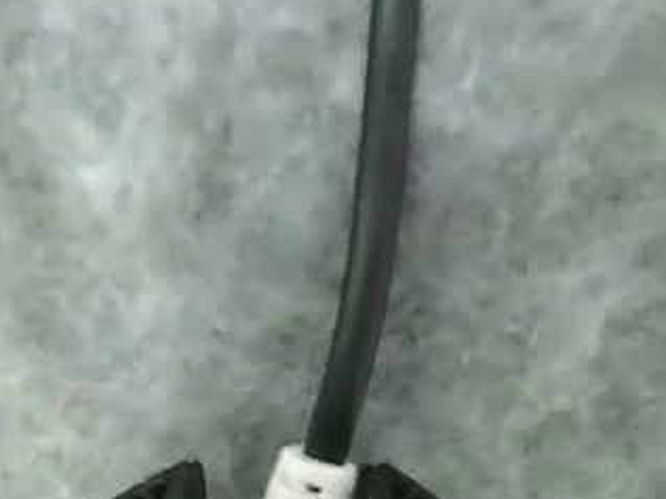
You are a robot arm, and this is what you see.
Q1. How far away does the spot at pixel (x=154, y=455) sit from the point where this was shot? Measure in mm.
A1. roughly 121mm

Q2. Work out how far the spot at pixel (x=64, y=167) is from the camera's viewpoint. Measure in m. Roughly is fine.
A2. roughly 0.11m

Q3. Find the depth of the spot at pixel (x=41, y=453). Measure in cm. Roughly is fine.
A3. roughly 12cm

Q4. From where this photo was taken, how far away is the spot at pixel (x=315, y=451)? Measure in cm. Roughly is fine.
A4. roughly 12cm

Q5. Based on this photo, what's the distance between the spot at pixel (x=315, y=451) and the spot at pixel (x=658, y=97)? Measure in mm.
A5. roughly 58mm

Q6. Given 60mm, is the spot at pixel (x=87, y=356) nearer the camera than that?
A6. no

